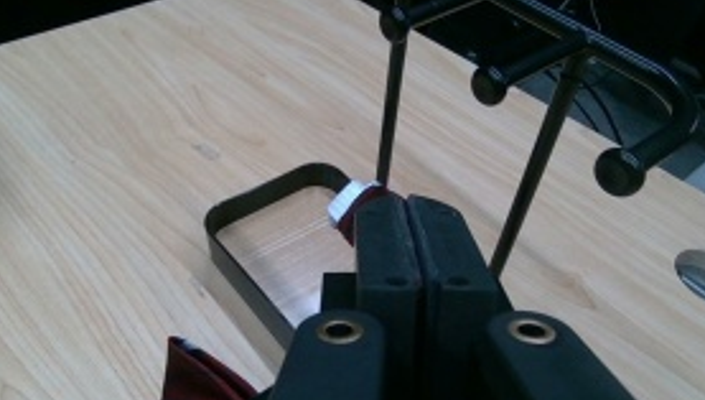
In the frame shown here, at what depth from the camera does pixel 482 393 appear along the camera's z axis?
0.077 meters

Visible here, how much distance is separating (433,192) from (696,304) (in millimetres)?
188

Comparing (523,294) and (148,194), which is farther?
(148,194)

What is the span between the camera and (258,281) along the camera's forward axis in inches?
12.82

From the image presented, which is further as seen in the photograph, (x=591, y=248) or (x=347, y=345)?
(x=591, y=248)

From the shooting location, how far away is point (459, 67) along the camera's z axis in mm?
536

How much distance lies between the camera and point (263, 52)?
52.5cm

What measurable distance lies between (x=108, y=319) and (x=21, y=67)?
0.934ft

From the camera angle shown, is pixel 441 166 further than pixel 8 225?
Yes

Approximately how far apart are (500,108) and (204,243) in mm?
287

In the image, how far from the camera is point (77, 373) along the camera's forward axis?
28.5cm

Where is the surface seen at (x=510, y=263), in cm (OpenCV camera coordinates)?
(10.5, 4.2, 36.5)

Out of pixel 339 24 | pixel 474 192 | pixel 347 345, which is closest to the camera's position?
pixel 347 345

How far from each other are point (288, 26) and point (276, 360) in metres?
0.371

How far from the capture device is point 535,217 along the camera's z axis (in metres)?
0.397

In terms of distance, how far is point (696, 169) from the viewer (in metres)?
1.511

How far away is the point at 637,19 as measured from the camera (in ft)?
5.073

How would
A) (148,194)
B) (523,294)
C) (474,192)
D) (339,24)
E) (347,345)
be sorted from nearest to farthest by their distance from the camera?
(347,345) → (523,294) → (148,194) → (474,192) → (339,24)

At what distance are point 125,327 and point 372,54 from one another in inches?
13.65

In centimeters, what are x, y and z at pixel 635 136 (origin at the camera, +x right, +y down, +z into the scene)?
(82.1, -18.4, 160.2)

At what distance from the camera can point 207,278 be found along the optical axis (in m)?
0.334

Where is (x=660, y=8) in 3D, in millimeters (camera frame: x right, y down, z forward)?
(800, -495, 1440)
